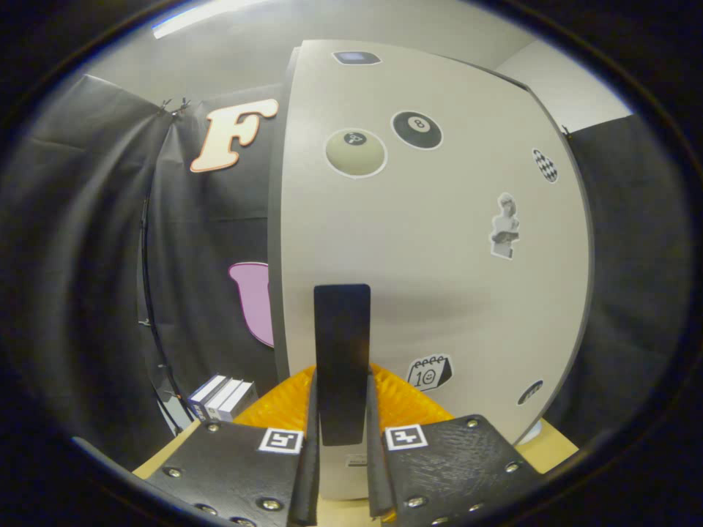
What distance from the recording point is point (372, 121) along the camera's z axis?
0.160 metres

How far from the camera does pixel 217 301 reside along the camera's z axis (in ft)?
1.951

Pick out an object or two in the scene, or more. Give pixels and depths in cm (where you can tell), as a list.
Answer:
- cabinet door (441, 256): 17.0 cm
- tabletop (547, 450)
- door handle (342, 359): 13.2 cm

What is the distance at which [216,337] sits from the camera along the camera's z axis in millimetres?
593

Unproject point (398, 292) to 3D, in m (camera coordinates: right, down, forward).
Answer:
(0.033, 0.023, 0.166)

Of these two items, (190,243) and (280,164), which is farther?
(190,243)

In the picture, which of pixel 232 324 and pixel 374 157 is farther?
pixel 232 324

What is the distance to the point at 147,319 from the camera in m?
0.516

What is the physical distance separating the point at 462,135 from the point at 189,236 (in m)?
0.699

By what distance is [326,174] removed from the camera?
156 millimetres

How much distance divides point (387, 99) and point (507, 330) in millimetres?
263

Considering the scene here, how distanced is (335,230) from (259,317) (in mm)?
534

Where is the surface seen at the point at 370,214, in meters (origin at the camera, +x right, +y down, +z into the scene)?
(0.013, -0.038, 0.161)

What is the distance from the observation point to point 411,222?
166mm

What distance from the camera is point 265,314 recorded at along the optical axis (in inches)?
23.46

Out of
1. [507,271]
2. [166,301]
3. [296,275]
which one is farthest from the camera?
[166,301]

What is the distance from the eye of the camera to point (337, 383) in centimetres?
13.1

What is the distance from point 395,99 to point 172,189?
28.36 inches
